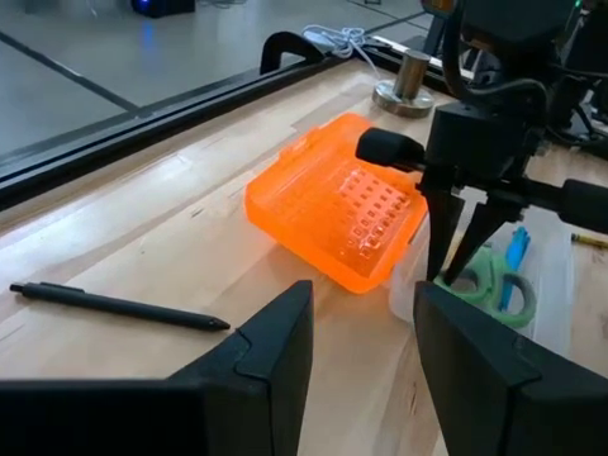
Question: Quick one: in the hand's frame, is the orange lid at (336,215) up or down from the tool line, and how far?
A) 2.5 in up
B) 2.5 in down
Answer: B

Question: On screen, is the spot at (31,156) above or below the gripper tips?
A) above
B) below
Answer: A

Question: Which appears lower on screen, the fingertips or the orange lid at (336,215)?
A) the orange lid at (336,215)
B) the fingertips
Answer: B

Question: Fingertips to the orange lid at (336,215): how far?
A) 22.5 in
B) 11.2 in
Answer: B

